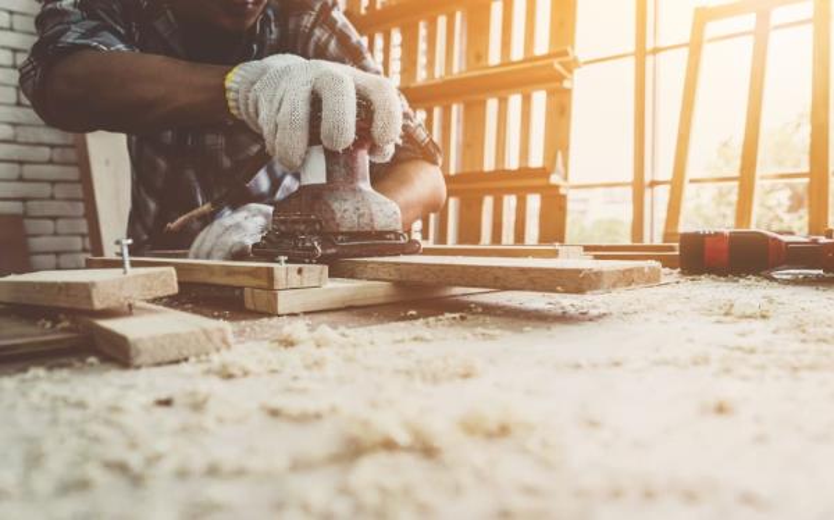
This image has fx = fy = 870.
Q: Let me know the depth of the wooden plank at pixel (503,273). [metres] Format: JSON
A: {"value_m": 0.793}
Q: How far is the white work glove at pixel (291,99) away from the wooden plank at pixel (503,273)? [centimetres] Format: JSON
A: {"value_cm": 29.7}
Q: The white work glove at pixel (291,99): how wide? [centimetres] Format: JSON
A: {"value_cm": 12.0}
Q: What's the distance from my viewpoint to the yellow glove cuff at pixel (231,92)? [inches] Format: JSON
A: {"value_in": 39.3}
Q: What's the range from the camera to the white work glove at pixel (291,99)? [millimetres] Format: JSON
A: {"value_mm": 903}
